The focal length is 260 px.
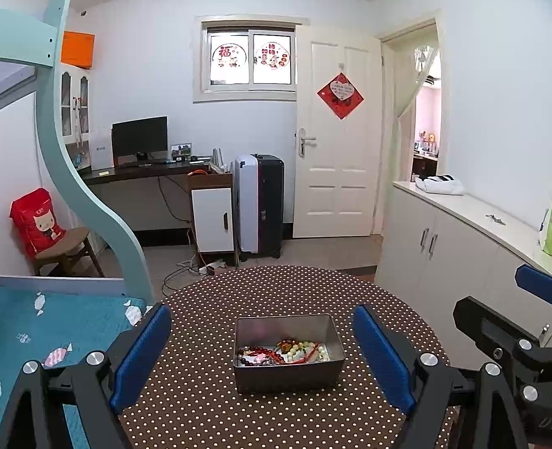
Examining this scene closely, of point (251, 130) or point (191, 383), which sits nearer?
point (191, 383)

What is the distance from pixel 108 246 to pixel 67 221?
0.704 m

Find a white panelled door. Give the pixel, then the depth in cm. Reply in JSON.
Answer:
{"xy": [335, 156], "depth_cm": 223.5}

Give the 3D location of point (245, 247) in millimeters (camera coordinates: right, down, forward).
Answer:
(-239, 184, 2015)

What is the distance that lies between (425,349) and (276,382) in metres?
0.277

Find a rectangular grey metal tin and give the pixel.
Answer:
(289, 363)

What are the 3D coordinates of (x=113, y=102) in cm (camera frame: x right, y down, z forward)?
(-141.7, -111.5, 174.3)

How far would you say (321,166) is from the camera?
2.256m

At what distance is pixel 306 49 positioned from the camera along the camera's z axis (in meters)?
1.848

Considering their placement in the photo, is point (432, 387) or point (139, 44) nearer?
point (432, 387)

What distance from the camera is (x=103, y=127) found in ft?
5.865

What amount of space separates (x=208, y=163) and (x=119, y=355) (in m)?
1.727

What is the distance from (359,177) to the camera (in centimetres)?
234.4

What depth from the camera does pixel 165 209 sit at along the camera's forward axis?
7.368ft

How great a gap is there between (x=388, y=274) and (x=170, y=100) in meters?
2.153

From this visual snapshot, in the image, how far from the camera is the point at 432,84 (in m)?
3.677

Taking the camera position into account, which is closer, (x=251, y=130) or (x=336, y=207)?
(x=251, y=130)

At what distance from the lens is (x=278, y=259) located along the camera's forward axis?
2113 millimetres

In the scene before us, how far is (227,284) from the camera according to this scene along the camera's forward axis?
0.554m
